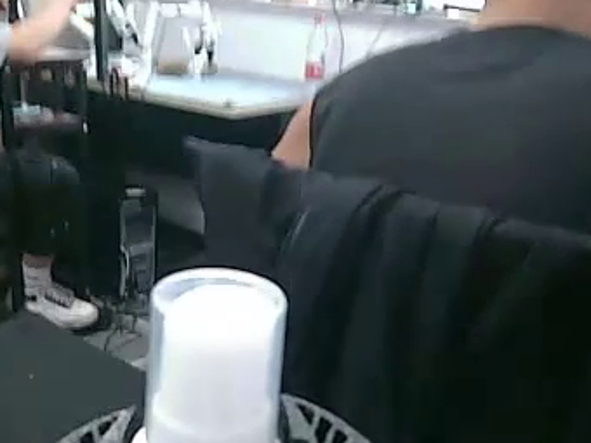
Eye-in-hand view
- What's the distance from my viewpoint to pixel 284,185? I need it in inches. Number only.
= 27.1
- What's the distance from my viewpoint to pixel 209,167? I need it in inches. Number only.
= 28.8
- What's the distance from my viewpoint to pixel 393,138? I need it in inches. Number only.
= 29.4
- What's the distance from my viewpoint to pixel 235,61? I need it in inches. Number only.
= 100.1
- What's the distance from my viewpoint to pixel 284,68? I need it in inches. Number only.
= 96.6
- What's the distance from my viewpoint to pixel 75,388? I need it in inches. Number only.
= 23.7
